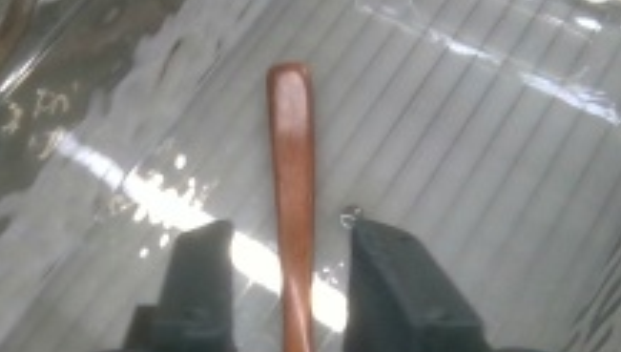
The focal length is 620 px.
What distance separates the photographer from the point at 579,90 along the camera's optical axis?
0.769 ft

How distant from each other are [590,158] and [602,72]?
0.115 ft

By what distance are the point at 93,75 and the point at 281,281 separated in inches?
3.40

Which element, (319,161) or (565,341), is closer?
(565,341)

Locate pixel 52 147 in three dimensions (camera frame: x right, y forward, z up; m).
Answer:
(-0.074, 0.174, 0.008)

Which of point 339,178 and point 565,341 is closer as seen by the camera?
point 565,341

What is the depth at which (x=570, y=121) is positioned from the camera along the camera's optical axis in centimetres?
22.9

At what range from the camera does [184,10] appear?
204 mm

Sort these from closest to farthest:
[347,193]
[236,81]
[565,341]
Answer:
[565,341] < [347,193] < [236,81]

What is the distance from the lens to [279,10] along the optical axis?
0.249 m

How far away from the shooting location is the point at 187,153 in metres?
0.222

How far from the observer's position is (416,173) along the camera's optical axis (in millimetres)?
219

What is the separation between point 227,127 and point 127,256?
5.9 centimetres

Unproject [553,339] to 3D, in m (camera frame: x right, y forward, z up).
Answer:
(0.074, 0.196, -0.050)

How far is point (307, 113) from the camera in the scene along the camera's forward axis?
0.719 ft

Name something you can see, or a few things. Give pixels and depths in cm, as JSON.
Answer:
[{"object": "bin", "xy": [490, 101], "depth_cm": 23.2}]

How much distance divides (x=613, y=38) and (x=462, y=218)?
0.303 feet

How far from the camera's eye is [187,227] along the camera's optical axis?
0.210 m
